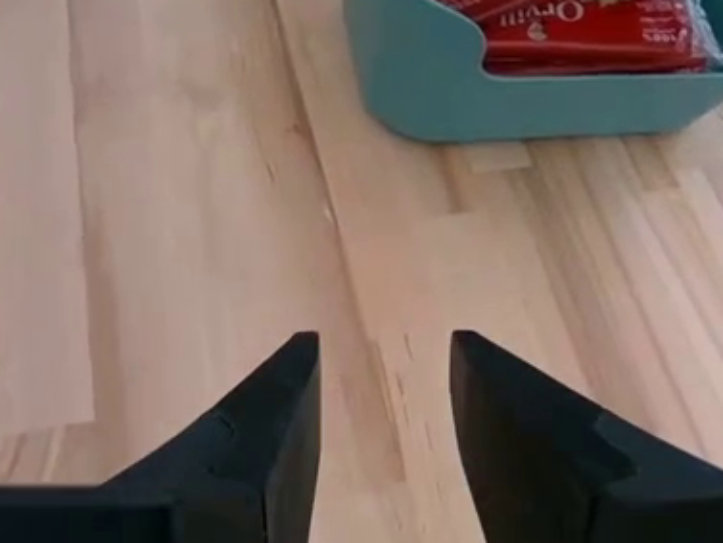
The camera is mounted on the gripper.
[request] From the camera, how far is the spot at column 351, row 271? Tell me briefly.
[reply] Depth: 34.4 centimetres.
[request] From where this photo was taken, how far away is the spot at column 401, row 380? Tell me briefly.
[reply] The spot at column 401, row 380 sits about 32.3 centimetres away.
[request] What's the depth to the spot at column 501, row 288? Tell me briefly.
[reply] That's 35.6 centimetres.
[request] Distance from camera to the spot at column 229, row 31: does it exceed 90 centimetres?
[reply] No.
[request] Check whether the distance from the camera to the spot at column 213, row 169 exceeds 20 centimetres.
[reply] Yes.
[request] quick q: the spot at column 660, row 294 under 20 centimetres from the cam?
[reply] No.
